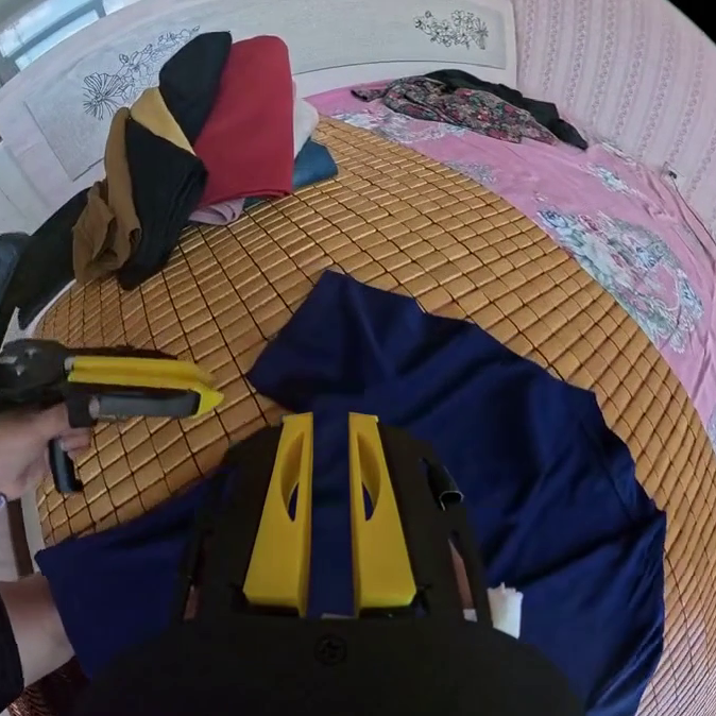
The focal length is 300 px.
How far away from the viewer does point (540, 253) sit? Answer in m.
The depth is 0.355m.

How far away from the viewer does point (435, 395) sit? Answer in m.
The depth is 0.250m.

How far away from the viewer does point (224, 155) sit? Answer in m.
The depth is 0.324m.

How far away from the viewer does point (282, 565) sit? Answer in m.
The depth is 0.055m.

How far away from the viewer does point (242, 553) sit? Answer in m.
The depth is 0.056m.

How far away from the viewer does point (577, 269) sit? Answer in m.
The depth is 0.345m.

